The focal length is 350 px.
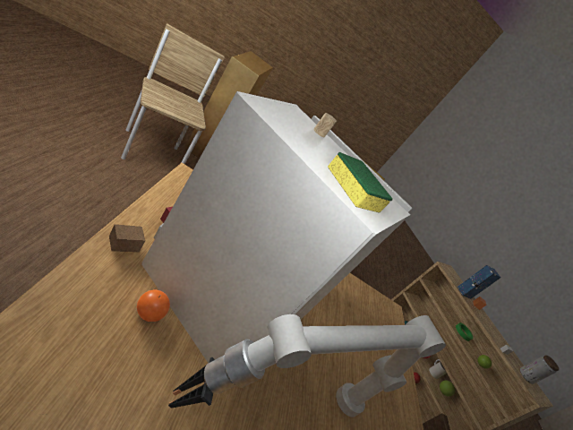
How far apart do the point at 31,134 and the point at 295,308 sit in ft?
7.22

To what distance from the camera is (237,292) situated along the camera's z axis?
74.8 centimetres

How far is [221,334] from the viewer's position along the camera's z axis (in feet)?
2.61

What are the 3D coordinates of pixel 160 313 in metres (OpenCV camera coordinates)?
(-0.291, 0.229, 0.801)

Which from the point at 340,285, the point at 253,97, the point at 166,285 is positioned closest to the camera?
the point at 253,97

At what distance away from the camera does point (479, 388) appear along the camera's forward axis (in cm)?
192.3

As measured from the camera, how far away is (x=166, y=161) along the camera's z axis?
2671 mm

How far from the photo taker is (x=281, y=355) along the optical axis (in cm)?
56.7

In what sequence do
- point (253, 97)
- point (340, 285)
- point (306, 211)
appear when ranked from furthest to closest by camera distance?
point (340, 285) → point (253, 97) → point (306, 211)

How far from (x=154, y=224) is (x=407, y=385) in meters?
1.00

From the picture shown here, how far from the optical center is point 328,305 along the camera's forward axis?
4.134 feet

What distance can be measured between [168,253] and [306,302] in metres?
0.39

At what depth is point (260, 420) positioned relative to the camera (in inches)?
31.86

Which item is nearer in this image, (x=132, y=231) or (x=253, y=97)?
(x=253, y=97)

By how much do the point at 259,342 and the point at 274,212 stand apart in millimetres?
236

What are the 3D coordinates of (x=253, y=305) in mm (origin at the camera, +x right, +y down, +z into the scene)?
(-69, 189, 727)

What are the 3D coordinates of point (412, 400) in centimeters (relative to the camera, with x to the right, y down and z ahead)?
(41.9, 61.9, 115.3)

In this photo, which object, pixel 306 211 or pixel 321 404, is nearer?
pixel 306 211

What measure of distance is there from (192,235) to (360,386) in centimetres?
61.0

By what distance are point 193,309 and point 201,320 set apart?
33 millimetres

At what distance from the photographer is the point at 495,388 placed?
1.77 m

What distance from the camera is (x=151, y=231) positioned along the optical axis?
1.03 metres
